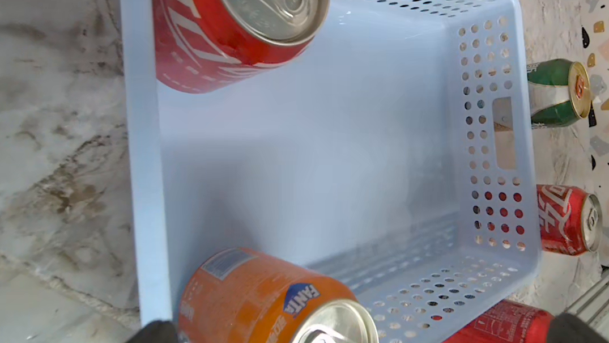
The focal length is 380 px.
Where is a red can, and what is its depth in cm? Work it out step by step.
Pixel: (570, 211)
Opposite edges: (539, 219), (601, 219)
Size in pixels = 601 - 539 = 62 px
Real size ≈ 6.5 cm
Depth = focal length * real size / size in pixels = 380 * 6.5 / 62 = 39.8 cm
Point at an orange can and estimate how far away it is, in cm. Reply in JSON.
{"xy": [280, 331], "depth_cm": 15.8}
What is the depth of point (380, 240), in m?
0.339
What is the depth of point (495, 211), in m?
0.389
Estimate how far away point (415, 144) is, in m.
0.376
